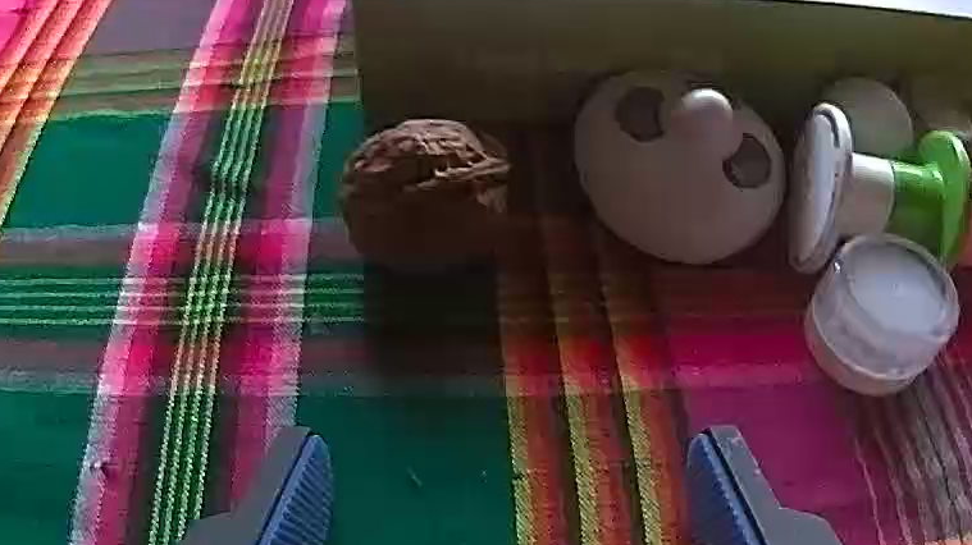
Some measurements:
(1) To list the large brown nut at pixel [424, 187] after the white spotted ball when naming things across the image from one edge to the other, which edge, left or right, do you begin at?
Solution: Right.
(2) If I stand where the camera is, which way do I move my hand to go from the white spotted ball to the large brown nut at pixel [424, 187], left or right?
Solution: Left.
